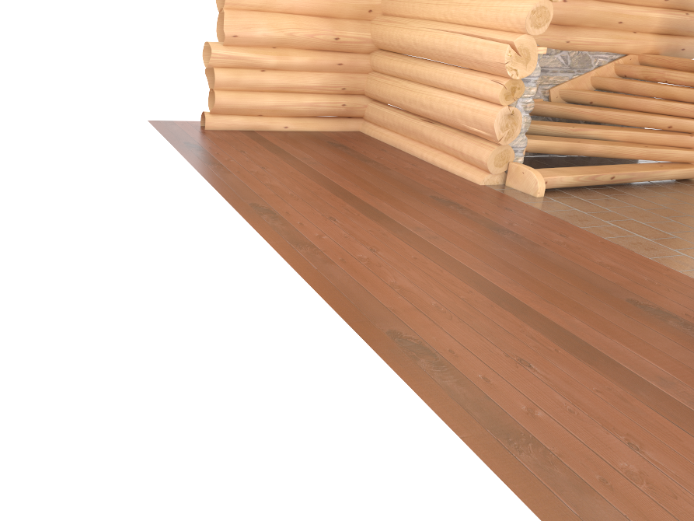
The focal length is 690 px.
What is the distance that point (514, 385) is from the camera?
3634 millimetres

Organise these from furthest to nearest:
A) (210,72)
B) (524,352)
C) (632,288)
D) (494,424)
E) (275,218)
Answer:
(210,72)
(275,218)
(632,288)
(524,352)
(494,424)

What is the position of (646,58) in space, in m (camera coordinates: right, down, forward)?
(4.13, -2.79, 9.65)

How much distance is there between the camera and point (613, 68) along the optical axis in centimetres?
963

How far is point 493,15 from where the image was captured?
24.8 ft

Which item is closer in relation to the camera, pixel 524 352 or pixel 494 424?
pixel 494 424

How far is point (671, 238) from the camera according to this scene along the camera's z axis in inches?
255

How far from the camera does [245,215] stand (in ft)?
19.6

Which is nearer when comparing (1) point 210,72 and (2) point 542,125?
(2) point 542,125

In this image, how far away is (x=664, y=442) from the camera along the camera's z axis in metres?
3.26

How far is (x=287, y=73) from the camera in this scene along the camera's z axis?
9576mm

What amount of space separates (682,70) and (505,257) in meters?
5.53

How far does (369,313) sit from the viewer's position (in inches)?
169

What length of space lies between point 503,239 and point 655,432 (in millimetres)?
2850

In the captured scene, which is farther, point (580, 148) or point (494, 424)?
point (580, 148)

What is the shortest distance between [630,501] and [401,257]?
278 centimetres

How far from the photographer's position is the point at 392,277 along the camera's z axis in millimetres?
4902

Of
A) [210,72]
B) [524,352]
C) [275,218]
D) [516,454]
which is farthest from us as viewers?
[210,72]

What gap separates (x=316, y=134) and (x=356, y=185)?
9.04 feet

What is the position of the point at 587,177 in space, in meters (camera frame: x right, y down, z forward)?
(2.72, -0.94, 7.87)

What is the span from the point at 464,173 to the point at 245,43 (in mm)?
3452

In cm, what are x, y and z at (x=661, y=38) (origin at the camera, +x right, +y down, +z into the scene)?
(436, -307, 968)

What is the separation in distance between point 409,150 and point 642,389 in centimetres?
579
